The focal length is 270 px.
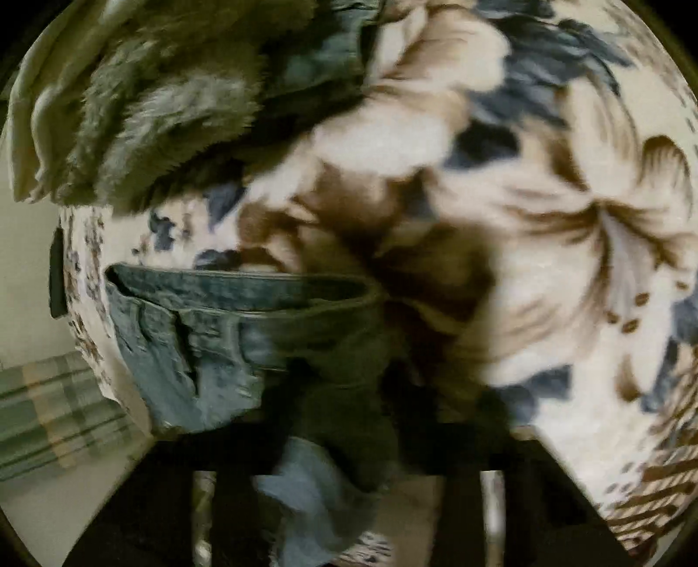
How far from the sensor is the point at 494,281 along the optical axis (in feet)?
0.34

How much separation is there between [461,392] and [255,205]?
0.16 metres

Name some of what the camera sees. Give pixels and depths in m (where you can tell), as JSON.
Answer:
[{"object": "waistband", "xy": [236, 292], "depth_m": 0.161}, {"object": "plaid cloth", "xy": [56, 410]}, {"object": "furry olive-green blanket", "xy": [166, 108]}]

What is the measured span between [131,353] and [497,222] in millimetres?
390

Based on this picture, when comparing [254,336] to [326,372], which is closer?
[326,372]

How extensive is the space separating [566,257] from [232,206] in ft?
0.64

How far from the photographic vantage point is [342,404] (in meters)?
0.11

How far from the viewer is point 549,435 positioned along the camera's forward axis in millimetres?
101

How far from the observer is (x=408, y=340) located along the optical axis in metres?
0.13

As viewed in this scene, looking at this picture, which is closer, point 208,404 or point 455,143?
point 455,143

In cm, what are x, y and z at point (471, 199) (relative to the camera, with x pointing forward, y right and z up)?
(10.4, 5.6, 4.1)

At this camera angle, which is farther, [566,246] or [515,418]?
[515,418]

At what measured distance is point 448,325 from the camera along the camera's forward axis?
118 millimetres

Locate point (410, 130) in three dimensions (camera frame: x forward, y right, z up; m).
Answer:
(0.110, 0.032, 0.079)

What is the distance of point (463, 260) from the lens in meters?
0.11

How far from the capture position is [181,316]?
0.622ft

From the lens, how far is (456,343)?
0.383 ft
